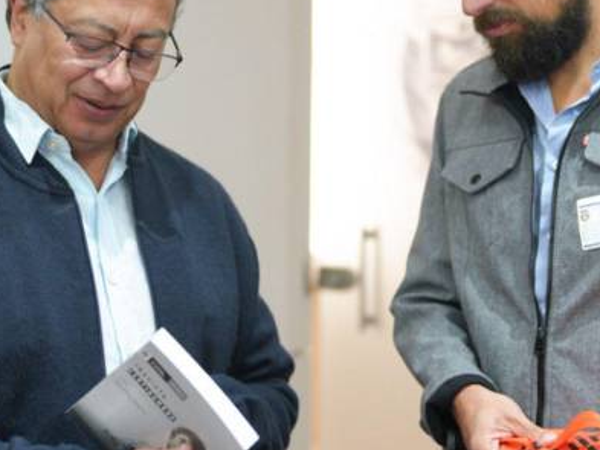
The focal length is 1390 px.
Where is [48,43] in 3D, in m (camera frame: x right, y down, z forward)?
(-0.32, -0.23, 1.81)

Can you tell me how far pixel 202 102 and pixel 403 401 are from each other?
1.48 metres

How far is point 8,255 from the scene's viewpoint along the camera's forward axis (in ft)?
5.84

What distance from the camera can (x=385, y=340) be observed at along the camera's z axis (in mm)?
4378

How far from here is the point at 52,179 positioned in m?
1.85

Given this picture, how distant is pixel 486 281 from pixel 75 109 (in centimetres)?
65

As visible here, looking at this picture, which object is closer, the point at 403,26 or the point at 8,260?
the point at 8,260

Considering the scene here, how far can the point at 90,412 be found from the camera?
5.72ft

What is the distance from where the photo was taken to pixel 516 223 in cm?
200

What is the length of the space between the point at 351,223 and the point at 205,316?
252 centimetres

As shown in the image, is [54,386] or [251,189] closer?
[54,386]

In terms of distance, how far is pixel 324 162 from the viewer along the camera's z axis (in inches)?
176

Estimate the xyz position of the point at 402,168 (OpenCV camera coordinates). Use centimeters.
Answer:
(32, -18, 431)

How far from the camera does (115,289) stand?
6.17 ft

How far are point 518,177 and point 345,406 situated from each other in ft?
8.21

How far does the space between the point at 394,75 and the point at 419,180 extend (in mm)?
338

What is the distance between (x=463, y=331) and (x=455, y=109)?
360 mm

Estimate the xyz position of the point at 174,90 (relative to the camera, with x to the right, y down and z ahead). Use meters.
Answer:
(-0.29, -0.31, 3.22)

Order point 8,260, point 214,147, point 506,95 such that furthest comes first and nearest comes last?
point 214,147 → point 506,95 → point 8,260

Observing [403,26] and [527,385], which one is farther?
[403,26]

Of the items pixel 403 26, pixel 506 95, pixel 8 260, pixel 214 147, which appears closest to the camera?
pixel 8 260

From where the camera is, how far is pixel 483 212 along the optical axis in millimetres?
2051

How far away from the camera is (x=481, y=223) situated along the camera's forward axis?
2.05 meters
